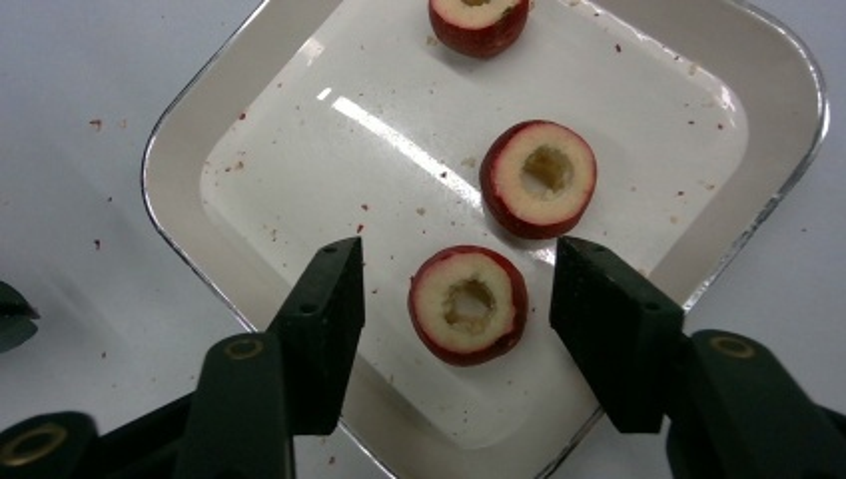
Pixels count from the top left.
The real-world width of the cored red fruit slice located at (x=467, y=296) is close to 1 in.
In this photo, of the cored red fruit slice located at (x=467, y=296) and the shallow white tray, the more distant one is the shallow white tray.
